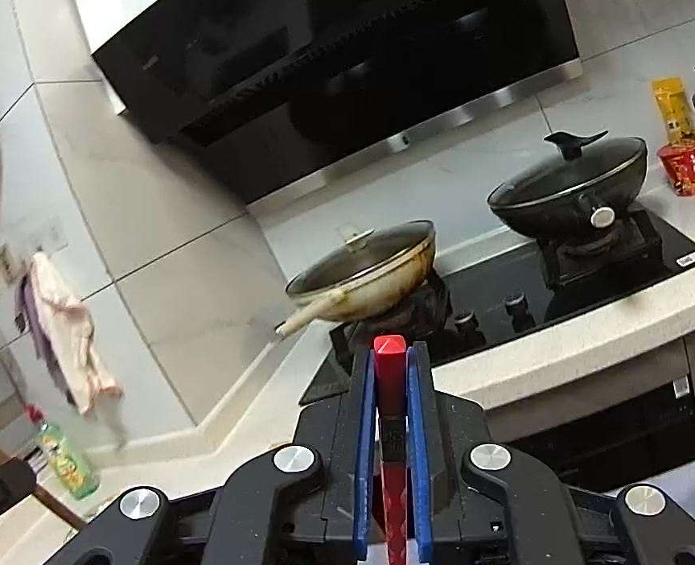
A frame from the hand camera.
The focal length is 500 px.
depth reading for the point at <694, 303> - 56.1 centimeters
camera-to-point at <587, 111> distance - 102.8 centimeters
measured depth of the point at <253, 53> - 84.8 centimeters
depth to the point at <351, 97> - 103.1 centimeters
